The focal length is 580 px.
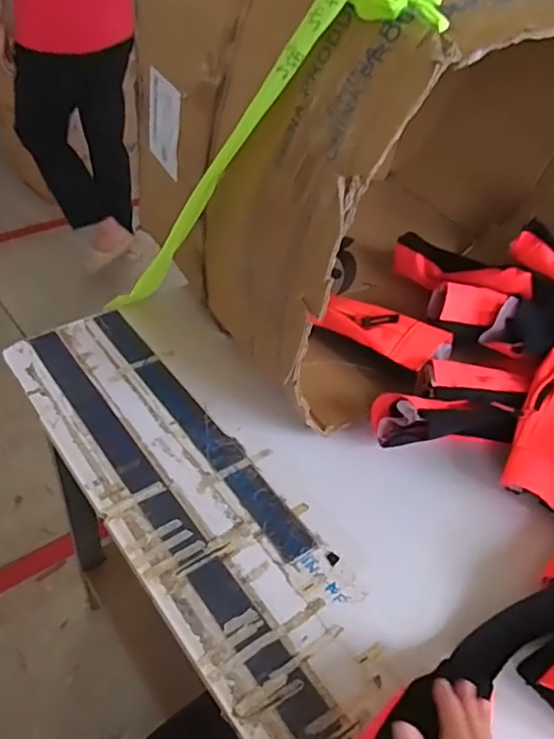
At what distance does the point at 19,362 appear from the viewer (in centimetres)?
72.1

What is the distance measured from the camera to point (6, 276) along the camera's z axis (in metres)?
1.97

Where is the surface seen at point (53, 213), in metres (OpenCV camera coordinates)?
(-0.932, -0.642, 2.402)

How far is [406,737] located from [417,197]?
37.95 inches

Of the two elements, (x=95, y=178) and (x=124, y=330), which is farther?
(x=95, y=178)

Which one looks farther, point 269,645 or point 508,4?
point 269,645

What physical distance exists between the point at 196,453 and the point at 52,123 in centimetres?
156.5

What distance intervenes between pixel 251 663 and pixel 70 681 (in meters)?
0.81

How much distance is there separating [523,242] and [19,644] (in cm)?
118.9

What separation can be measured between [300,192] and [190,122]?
0.690ft

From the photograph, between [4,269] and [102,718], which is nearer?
[102,718]

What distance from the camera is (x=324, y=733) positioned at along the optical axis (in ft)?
1.51

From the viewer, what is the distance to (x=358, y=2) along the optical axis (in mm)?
443

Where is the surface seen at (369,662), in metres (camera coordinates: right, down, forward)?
(0.083, 0.263, 0.506)

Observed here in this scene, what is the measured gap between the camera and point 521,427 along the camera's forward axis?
653 millimetres

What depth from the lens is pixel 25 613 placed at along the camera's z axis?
1.19 metres

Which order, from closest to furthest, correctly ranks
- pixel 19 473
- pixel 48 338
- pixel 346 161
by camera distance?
pixel 346 161, pixel 48 338, pixel 19 473

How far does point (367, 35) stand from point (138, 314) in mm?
479

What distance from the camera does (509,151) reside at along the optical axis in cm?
99.7

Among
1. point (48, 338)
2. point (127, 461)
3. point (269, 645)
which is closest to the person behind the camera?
point (269, 645)

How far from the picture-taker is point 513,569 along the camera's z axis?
588 mm

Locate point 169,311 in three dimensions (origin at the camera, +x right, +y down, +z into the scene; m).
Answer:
(-0.154, -0.081, 0.825)

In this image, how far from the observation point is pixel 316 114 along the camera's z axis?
1.583ft
